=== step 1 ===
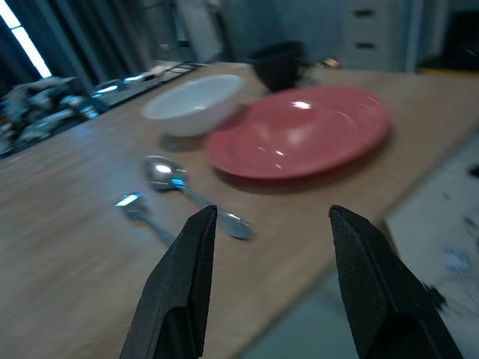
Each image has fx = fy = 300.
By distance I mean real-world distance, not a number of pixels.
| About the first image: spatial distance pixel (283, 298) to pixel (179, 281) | 211 millimetres |
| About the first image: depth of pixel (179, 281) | 69 millimetres |
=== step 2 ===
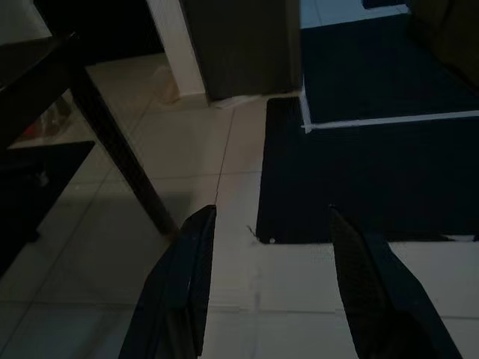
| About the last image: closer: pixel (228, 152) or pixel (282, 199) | Pixel (282, 199) |
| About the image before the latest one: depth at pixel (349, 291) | 86 millimetres |
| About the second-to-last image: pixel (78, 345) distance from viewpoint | 276 millimetres |
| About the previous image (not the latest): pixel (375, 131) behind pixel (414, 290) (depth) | 278 millimetres |
